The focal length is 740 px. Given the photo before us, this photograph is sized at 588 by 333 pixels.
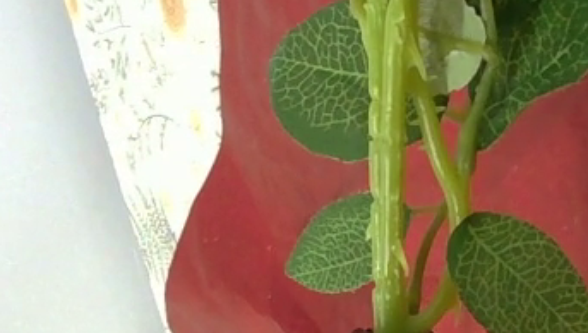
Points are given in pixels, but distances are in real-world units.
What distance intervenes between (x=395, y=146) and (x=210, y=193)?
0.291 metres

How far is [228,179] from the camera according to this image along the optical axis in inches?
15.64

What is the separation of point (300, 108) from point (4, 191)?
63.6cm

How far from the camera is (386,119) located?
0.120 meters

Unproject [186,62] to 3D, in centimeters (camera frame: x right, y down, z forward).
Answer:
(-5.8, -5.6, 43.5)

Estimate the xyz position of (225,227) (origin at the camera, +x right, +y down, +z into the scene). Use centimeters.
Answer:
(-3.4, 3.2, 39.1)

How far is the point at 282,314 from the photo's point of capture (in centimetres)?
35.4

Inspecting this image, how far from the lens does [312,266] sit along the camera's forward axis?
14.5 centimetres

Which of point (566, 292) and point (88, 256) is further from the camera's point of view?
point (88, 256)

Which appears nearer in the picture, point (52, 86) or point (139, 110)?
point (139, 110)

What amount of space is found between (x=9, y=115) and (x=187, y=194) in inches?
11.87

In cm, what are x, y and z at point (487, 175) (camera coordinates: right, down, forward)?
(5.8, 0.3, 21.7)

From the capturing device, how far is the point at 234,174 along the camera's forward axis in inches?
15.51

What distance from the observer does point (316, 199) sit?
0.324 m

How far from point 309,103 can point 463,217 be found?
0.114ft

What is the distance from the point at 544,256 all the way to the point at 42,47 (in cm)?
68.6

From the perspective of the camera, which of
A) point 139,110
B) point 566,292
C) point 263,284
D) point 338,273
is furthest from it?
point 139,110

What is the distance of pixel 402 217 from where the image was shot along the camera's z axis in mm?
125

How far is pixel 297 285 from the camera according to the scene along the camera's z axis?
1.154 ft

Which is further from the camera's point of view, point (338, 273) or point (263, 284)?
point (263, 284)

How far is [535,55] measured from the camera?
12.3cm

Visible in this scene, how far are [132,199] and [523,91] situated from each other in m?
0.538

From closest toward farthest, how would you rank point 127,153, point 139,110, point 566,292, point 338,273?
point 566,292, point 338,273, point 139,110, point 127,153
